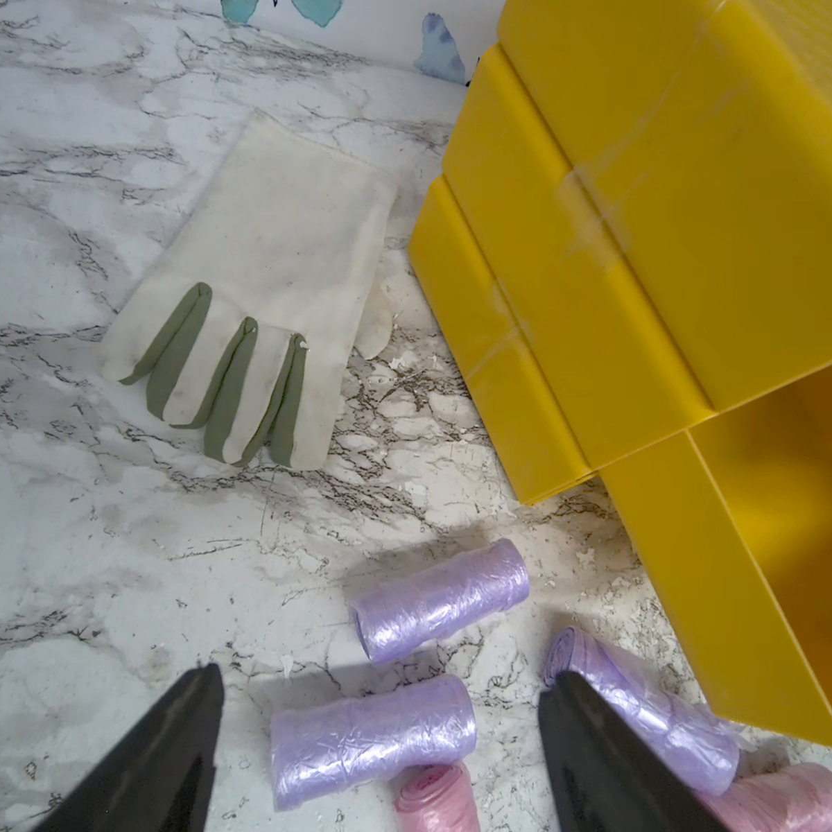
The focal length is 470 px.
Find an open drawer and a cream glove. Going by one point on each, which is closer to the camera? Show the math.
Open drawer: at (749, 577), depth: about 18.8 cm
Cream glove: at (266, 288), depth: about 32.0 cm
Depths: 18.8 < 32.0
Closer: open drawer
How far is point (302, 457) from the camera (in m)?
0.287
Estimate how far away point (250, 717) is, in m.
0.240
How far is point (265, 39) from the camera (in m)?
0.420
